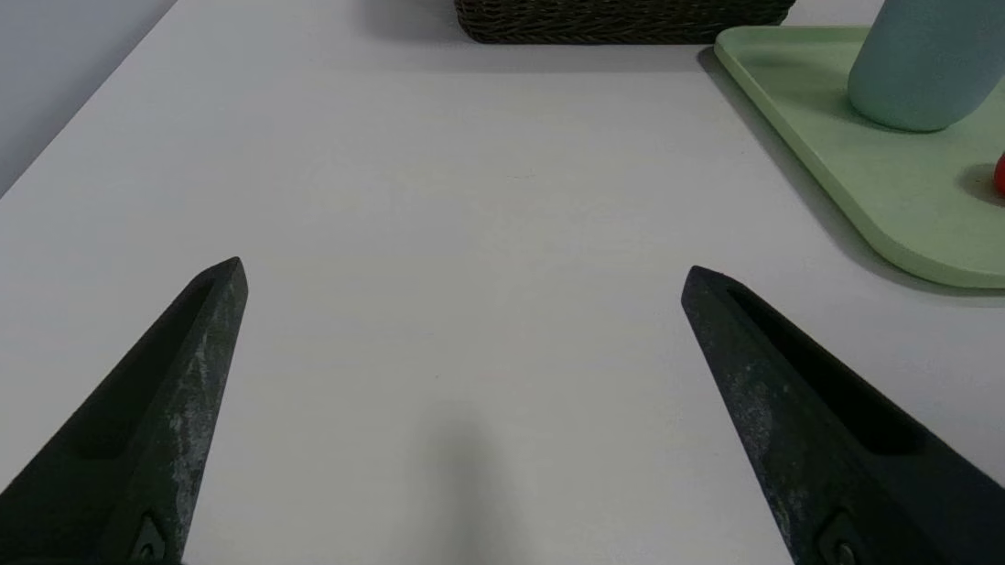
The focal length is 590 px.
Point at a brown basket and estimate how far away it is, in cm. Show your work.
Pixel: (526, 3)
Edges: (456, 3), (792, 3)
Span in pixels = 792 - 456 = 336 px
Actual span ≈ 23.6 cm
Distance = focal length * actual span / span in pixels = 590 * 23.6 / 336 = 41.4 cm
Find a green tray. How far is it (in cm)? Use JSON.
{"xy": [905, 181], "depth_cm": 29.8}
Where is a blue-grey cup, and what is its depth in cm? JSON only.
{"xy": [929, 65], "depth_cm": 31.0}
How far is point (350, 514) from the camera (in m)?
0.183
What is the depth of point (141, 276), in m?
0.265
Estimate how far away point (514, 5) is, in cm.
41.0
